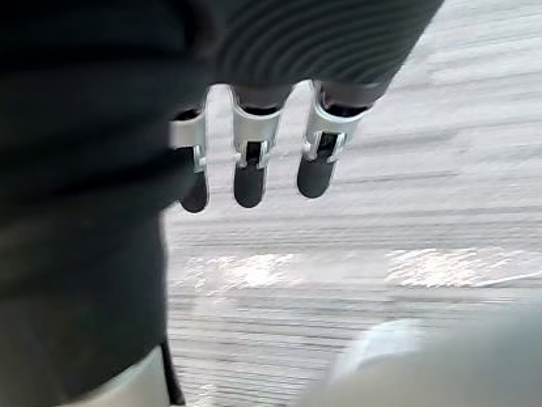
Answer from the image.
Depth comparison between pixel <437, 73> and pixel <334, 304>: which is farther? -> Pixel <437, 73>
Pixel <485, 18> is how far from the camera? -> Approx. 651 mm
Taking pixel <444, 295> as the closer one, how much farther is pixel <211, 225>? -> Approx. 105 mm
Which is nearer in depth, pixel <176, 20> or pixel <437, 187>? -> Pixel <176, 20>
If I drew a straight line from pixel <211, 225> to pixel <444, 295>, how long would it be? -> Approx. 329 mm
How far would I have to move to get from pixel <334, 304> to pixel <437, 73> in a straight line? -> Approx. 369 mm
